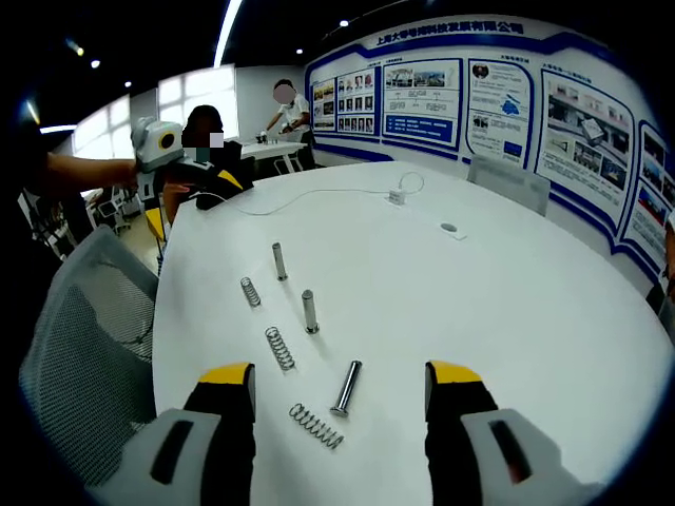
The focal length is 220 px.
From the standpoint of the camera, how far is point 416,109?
2.021 metres

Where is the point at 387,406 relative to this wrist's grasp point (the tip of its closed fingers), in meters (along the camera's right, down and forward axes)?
(0.039, 0.073, 0.045)

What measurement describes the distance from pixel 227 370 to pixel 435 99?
8.730ft

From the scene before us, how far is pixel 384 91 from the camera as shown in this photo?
2.244 metres

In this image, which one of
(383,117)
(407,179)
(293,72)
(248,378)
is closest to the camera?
(248,378)

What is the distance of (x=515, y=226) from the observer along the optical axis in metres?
0.505

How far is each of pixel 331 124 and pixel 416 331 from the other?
4153 millimetres

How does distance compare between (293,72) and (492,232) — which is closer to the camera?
(492,232)

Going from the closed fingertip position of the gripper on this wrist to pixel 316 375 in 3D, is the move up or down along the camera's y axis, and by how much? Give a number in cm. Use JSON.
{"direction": "down", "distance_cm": 5.2}

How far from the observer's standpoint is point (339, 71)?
2711 millimetres

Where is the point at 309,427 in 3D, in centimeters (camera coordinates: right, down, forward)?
(-2.8, 14.5, 15.2)

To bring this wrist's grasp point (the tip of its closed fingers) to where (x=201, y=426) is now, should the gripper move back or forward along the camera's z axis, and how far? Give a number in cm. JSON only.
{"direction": "back", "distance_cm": 7.8}

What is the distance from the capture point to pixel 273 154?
2008 millimetres

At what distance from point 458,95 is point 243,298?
2462 millimetres

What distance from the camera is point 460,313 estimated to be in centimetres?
26.0

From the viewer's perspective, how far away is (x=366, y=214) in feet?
1.688

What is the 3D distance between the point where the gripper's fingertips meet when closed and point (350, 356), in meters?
0.100

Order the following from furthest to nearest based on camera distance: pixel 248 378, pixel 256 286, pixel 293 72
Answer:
pixel 293 72 > pixel 256 286 > pixel 248 378

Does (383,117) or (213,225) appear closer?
(213,225)

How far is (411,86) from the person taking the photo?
189.1cm

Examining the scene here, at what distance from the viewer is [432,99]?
177.6cm

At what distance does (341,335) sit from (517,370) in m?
0.222

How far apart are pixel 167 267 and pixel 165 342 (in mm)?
202

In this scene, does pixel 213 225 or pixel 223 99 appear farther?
pixel 223 99

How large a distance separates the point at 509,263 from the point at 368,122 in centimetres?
312.7

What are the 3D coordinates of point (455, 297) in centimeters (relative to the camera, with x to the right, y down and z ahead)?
(16.2, 5.2, 28.5)

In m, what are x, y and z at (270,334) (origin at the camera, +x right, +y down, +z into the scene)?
(-0.080, 0.084, 0.234)
